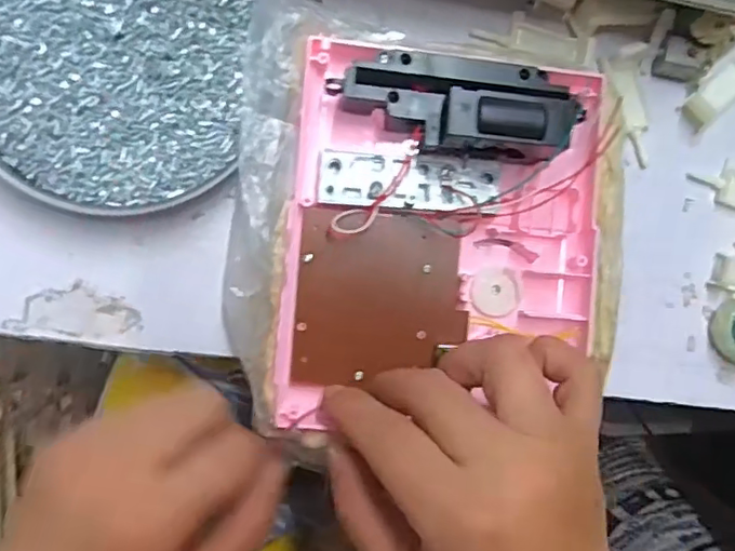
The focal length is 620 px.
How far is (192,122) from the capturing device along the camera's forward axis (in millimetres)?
285

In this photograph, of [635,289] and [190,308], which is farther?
[635,289]

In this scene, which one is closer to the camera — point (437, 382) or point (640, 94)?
point (437, 382)

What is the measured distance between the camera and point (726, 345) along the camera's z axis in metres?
0.31

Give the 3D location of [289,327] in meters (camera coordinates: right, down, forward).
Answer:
(-0.033, 0.022, 0.268)

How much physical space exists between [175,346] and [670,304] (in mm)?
249

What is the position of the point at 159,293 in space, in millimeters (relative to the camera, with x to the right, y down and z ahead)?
(-95, 8, 292)

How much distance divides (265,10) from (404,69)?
0.204ft

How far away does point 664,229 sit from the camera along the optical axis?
321mm

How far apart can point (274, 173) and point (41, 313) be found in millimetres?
125

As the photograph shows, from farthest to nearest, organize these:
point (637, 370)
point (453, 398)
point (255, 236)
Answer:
point (637, 370) → point (255, 236) → point (453, 398)

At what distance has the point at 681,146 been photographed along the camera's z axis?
1.045 feet

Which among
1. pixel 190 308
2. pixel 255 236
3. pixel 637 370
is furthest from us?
pixel 637 370

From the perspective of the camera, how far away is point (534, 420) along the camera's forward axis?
8.55 inches

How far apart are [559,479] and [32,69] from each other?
264 mm

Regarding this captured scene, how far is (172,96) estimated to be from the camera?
0.937 ft

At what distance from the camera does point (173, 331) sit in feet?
0.95

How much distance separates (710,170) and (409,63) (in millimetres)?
179

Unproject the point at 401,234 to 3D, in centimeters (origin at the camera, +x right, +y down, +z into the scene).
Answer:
(1.5, -1.7, 26.8)

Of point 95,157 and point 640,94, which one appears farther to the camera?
point 640,94

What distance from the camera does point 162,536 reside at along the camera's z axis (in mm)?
220

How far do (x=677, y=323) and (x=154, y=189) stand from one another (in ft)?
0.87

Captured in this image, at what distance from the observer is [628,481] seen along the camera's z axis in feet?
2.90
